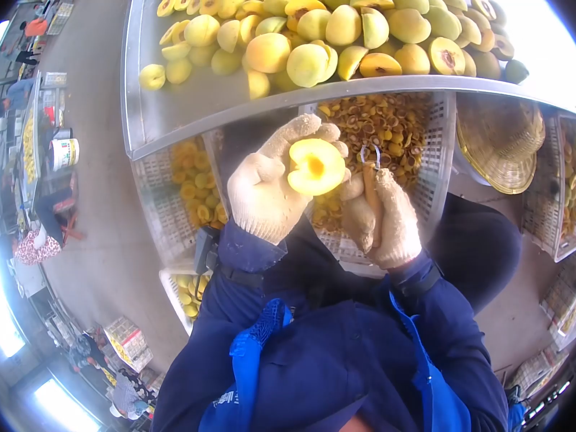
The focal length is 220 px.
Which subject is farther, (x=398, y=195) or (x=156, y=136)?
(x=156, y=136)

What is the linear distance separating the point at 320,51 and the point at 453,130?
1.144 ft

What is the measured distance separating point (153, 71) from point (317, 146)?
0.39 m

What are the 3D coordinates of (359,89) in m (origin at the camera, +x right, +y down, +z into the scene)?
(0.099, -0.172, 0.257)

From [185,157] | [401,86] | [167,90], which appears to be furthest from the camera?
[185,157]

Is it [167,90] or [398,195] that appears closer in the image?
[398,195]

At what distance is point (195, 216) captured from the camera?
2.693 feet

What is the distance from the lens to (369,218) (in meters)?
0.26

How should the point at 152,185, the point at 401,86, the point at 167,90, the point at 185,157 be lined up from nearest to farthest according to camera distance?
the point at 401,86 → the point at 167,90 → the point at 152,185 → the point at 185,157

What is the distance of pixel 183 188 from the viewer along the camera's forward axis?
2.520ft

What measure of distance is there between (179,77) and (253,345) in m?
0.50

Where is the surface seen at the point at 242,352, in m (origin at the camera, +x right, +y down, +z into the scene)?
(-0.052, 0.158, 0.218)

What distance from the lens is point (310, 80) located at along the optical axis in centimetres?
25.3

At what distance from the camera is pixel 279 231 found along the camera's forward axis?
272 mm

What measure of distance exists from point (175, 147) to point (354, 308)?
858 millimetres

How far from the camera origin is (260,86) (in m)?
0.29

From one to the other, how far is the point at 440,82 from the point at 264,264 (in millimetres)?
365

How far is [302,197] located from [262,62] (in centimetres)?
19.8

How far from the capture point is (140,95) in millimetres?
408

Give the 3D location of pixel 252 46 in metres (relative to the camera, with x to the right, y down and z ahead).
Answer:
(-0.048, -0.238, 0.242)

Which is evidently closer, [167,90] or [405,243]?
[405,243]

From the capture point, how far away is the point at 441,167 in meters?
0.40

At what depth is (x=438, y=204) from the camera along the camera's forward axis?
41.3 cm
